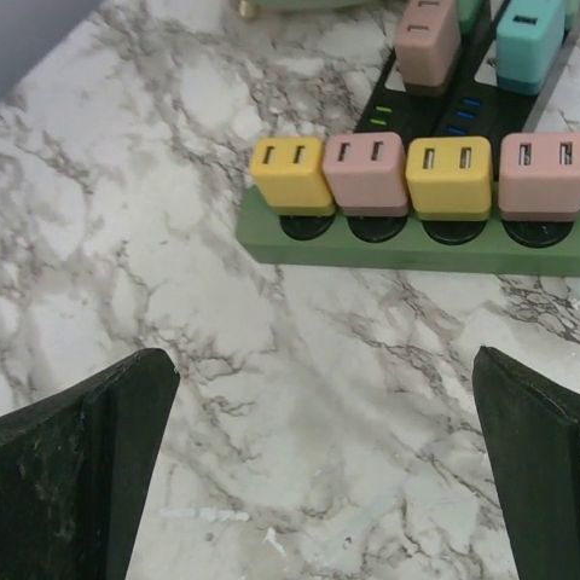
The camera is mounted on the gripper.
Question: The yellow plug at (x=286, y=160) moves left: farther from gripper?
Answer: Yes

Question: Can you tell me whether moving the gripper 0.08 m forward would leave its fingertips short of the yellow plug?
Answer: Yes

